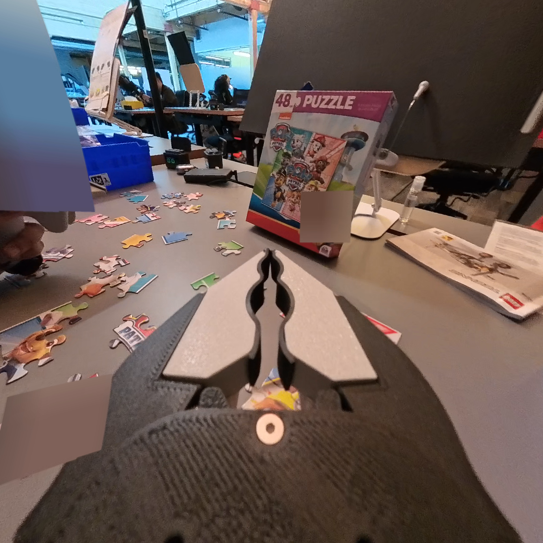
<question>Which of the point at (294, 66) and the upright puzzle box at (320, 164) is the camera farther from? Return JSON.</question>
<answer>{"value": "point at (294, 66)"}</answer>
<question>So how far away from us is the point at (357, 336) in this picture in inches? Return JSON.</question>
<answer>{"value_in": 3.0}</answer>
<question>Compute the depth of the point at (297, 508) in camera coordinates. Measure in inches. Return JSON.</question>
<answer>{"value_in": 1.6}</answer>
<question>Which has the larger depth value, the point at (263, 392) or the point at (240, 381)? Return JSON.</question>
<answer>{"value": "point at (263, 392)"}</answer>
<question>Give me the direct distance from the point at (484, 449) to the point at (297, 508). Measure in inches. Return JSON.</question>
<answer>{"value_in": 8.4}</answer>
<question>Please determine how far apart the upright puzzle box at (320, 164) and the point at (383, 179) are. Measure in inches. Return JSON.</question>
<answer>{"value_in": 136.7}</answer>
